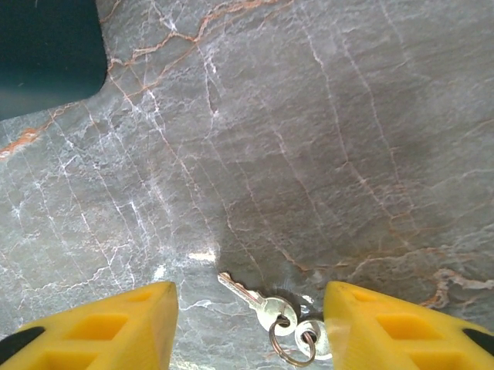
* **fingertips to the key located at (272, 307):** 12 millimeters
